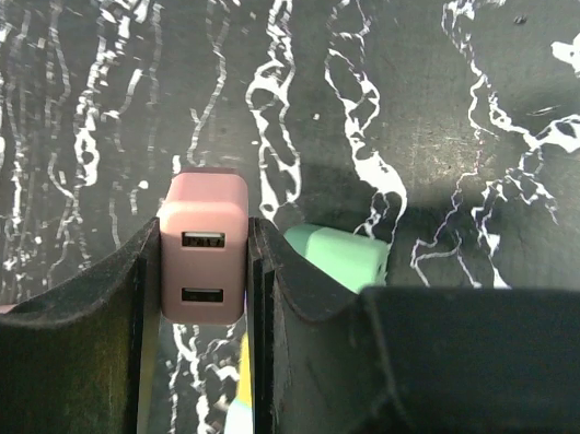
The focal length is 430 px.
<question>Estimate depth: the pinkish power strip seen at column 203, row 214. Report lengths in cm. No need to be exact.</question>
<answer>Somewhere near 12cm.</answer>
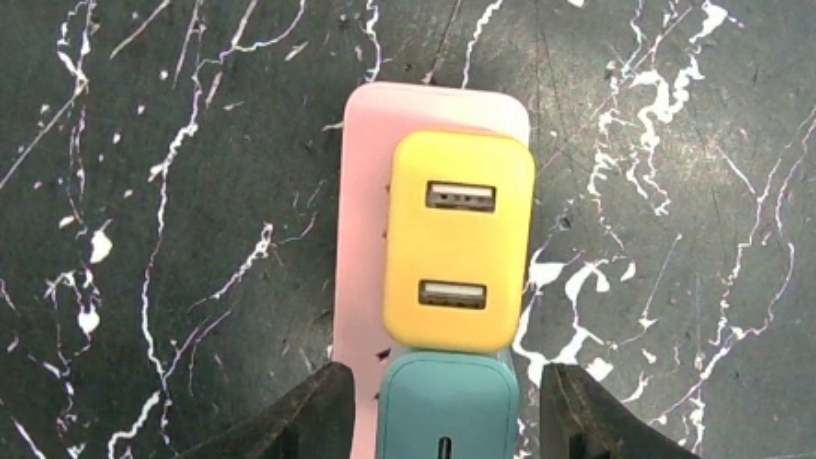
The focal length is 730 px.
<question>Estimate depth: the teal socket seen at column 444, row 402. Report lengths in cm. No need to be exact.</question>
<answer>Somewhere near 14cm.</answer>
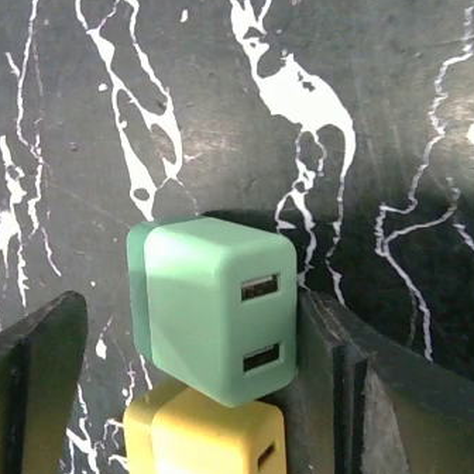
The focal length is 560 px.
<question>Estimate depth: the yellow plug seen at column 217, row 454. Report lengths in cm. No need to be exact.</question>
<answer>Somewhere near 15cm.</answer>
